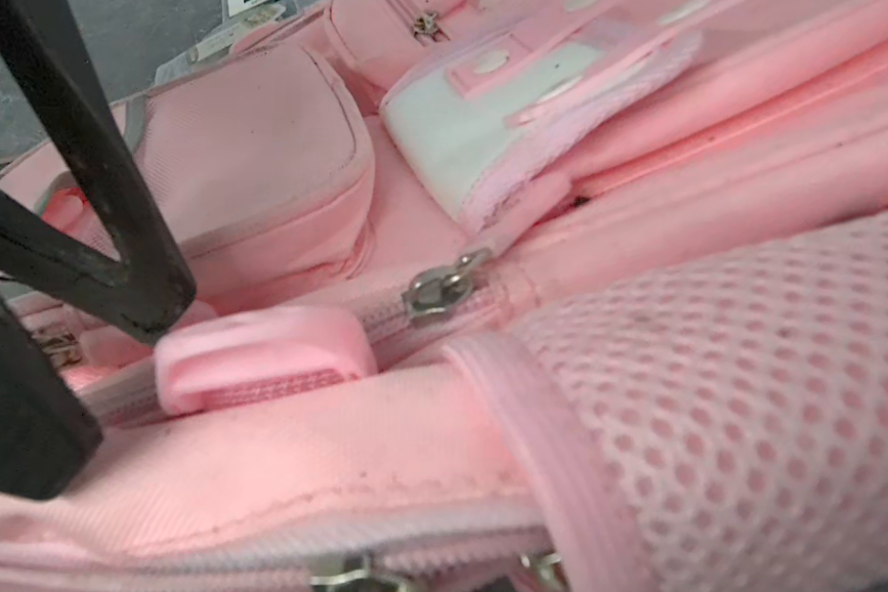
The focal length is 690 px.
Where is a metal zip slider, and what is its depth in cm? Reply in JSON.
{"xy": [441, 287], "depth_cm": 12.3}
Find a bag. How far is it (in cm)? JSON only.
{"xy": [407, 381], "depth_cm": 9.6}
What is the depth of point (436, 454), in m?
0.09
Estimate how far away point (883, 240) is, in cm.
8.7
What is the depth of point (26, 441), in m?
0.09
